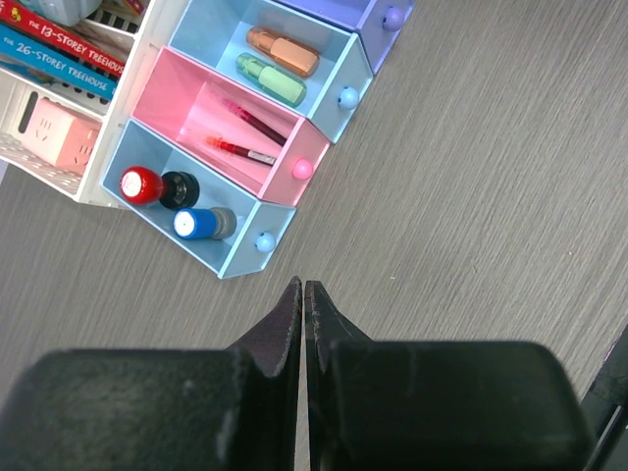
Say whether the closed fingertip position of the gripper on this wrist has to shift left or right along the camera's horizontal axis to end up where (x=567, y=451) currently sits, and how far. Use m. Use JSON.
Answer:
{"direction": "right", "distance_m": 0.023}

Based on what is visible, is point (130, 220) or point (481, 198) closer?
point (481, 198)

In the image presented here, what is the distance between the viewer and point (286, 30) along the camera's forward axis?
1.200ft

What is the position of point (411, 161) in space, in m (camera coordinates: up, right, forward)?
(0.069, 0.088, 0.350)

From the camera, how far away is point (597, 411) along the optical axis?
29.9 cm

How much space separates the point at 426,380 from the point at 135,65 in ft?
1.314

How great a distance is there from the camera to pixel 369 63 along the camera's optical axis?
13.43 inches

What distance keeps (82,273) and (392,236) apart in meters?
0.376

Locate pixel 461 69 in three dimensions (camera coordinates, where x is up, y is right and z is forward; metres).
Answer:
(0.150, 0.130, 0.340)

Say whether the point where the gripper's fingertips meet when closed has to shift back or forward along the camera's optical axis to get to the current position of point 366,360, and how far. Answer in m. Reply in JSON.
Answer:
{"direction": "back", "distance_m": 0.116}

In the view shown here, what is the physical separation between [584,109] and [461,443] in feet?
1.207

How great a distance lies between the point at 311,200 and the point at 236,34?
0.199 m

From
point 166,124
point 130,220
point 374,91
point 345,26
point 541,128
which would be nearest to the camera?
point 345,26

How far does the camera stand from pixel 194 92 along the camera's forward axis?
410 mm

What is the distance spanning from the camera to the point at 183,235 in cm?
34.6

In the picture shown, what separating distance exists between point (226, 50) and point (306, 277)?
25.8cm

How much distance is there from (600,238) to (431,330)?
15.2cm

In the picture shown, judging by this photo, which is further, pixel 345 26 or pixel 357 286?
pixel 357 286

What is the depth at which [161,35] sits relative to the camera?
36.1 cm

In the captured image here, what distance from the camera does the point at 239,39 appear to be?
1.337 feet

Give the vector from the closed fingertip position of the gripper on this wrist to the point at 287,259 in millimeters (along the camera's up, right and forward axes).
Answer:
(-4, -23, 235)

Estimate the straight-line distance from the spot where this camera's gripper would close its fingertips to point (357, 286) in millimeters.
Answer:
218

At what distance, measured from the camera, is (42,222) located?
494 mm

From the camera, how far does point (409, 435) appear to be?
1.17 inches

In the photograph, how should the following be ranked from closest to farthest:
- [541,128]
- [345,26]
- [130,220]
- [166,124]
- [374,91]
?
1. [345,26]
2. [541,128]
3. [374,91]
4. [166,124]
5. [130,220]

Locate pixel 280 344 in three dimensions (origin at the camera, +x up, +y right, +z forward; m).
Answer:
(-0.023, -0.007, 0.083)
